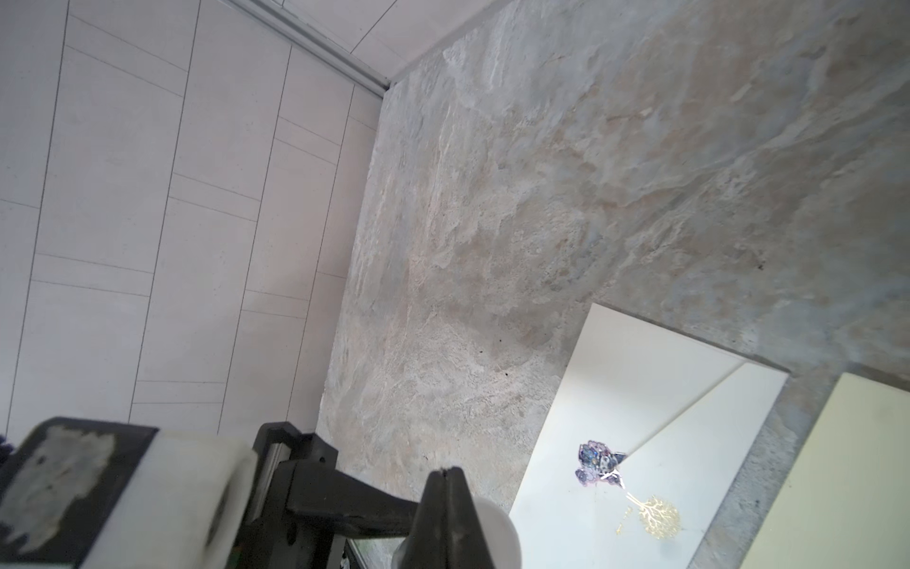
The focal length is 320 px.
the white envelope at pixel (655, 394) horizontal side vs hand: right
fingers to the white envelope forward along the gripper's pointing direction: 100 millimeters
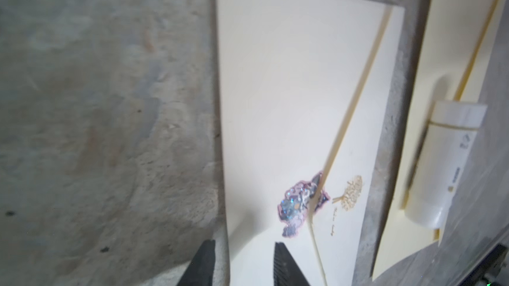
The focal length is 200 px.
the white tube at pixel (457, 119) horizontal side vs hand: right
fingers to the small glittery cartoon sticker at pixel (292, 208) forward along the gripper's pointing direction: 24 millimeters
